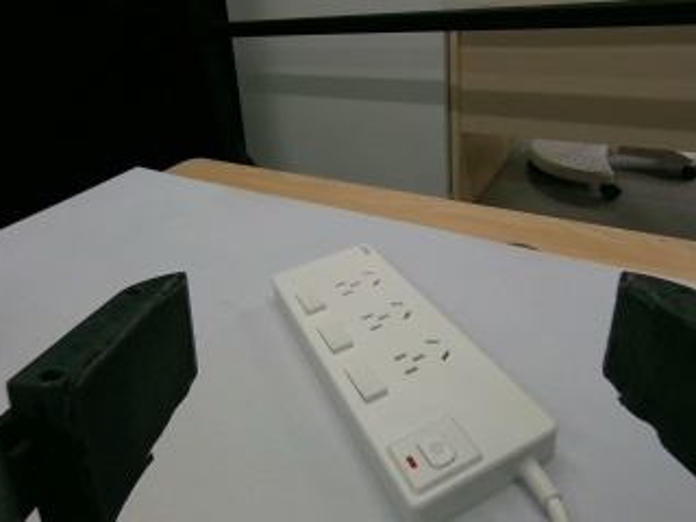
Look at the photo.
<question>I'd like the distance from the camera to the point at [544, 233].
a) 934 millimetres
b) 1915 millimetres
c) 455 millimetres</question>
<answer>c) 455 millimetres</answer>
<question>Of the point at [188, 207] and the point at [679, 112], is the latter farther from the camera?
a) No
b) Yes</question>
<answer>b) Yes</answer>
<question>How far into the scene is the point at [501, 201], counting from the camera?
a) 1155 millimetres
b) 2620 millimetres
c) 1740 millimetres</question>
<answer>c) 1740 millimetres</answer>
